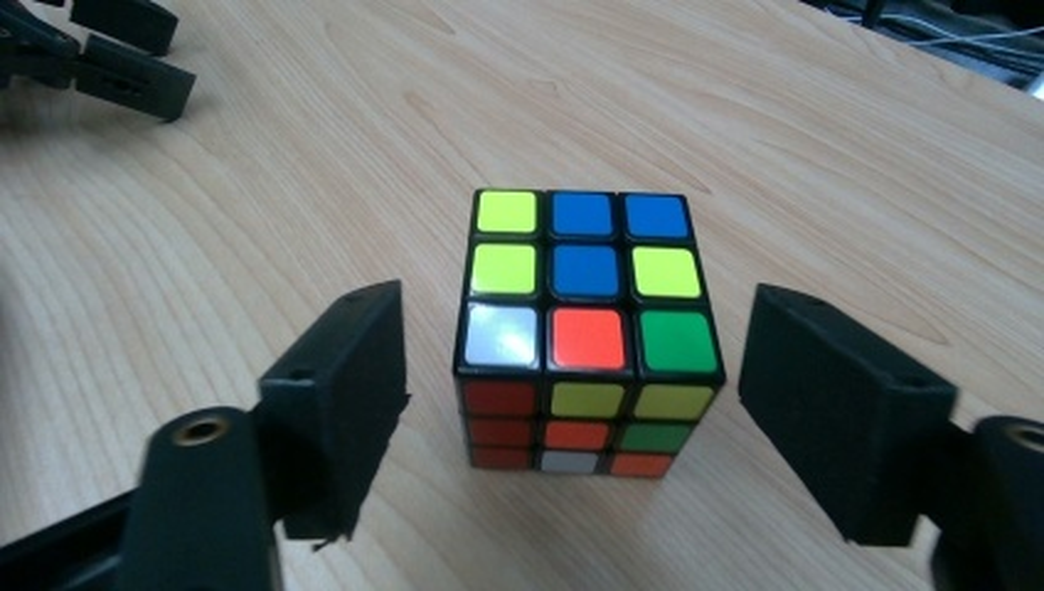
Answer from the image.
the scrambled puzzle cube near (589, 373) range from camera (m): 0.107
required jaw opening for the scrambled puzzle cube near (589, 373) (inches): 2.1
